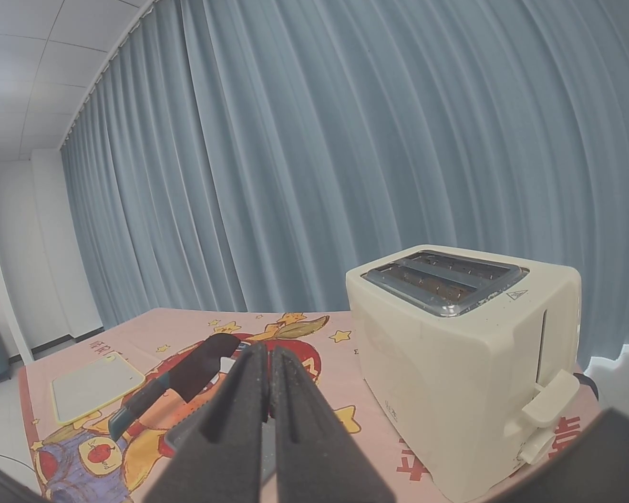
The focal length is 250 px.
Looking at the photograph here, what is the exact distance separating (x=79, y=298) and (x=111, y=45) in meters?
3.252

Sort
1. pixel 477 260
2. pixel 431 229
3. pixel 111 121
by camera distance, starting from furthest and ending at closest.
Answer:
pixel 111 121 > pixel 431 229 > pixel 477 260

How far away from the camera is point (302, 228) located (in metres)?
1.074

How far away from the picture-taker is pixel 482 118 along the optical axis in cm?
70.1

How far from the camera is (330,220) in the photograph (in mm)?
1024

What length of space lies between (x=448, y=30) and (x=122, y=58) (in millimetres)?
2367

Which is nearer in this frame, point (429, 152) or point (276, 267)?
point (429, 152)

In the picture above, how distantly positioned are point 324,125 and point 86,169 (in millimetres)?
2784

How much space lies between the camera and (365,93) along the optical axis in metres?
0.827

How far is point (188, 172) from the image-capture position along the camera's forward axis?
1.253 meters

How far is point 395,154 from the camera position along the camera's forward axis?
868 millimetres

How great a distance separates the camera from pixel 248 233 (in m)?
1.219

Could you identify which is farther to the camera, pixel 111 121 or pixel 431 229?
pixel 111 121

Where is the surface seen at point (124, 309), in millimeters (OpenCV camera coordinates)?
(-2036, 704, 2205)

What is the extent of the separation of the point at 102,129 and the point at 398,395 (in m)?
2.796

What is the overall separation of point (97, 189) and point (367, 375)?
9.481 ft

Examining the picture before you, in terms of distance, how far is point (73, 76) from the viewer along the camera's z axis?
4.196 ft

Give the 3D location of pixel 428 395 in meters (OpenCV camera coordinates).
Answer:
(0.082, 0.101, 0.159)

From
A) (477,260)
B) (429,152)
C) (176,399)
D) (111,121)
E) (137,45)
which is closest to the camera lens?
(477,260)

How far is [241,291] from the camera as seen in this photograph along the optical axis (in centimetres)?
131.5

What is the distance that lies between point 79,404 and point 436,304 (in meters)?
0.578

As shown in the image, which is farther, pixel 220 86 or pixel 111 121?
pixel 111 121

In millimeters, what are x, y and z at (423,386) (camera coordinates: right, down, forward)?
(79, 96, 163)
